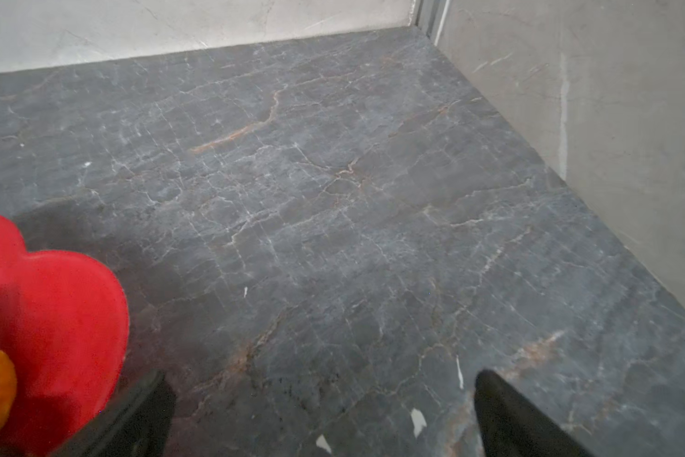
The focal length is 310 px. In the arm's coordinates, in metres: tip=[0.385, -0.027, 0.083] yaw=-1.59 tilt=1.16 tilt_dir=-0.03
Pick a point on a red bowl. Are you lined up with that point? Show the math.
Red bowl: pixel (45, 302)
Going straight down, the gripper lands at: (321, 420)
Error right in the image ≈ -0.132 m
Error up in the image ≈ 0.039 m
Image right, in the arm's axes = (cos(yaw), sin(yaw)) = (cos(-1.59), sin(-1.59)) = (-0.019, -1.000)
Image up, in the arm's axes = (-sin(yaw), cos(yaw)) = (1.000, -0.019)
Move = error right * image right + error up * image up = -0.132 * (-0.019, -1.000) + 0.039 * (1.000, -0.019) = (0.042, 0.131) m
Goal = tip + move = (0.385, -0.027) + (0.042, 0.131) = (0.427, 0.104) m
Distance to move = sqrt(0.042^2 + 0.131^2) = 0.138 m
Lined up (within 0.02 m)? 0.138 >= 0.02, so no
